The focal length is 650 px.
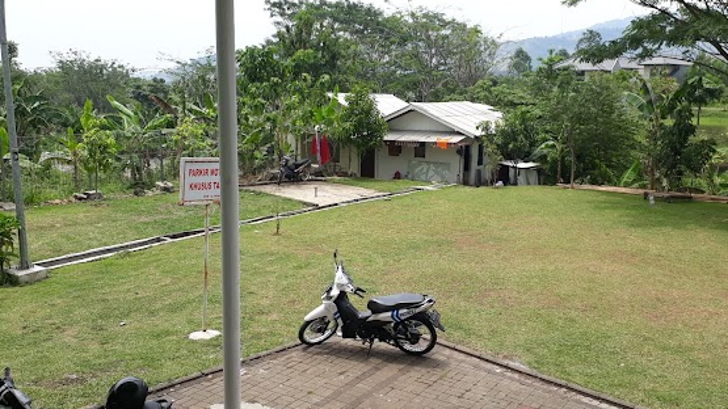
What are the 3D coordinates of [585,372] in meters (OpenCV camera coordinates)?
(2.15, 1.64, 6.22)

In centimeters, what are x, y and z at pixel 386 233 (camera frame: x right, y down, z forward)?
(47, 61, 1354)

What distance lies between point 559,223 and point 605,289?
5.59 metres

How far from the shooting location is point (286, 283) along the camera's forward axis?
31.3 ft

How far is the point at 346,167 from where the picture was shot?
26.1m

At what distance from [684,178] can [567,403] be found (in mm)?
16891

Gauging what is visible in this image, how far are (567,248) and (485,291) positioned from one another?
3.67 metres

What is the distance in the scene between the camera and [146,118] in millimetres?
26296

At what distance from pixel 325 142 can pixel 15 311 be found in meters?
15.5

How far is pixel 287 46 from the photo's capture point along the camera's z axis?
3046 centimetres

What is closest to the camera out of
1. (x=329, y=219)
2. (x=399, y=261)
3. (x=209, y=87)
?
(x=399, y=261)

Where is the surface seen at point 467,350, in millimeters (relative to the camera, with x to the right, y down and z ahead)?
(1087, 1533, 6776)

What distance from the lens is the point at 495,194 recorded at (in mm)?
19725

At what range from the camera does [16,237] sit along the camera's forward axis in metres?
12.0

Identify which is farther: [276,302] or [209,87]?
[209,87]

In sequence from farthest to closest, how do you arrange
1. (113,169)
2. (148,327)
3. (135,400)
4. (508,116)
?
1. (508,116)
2. (113,169)
3. (148,327)
4. (135,400)

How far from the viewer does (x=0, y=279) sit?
32.9ft

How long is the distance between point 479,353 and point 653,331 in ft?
7.48

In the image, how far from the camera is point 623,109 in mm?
22648

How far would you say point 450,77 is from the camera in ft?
134

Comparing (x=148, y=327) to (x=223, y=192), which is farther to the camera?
(x=148, y=327)

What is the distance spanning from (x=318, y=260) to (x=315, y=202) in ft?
21.8

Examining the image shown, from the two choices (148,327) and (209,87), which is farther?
(209,87)
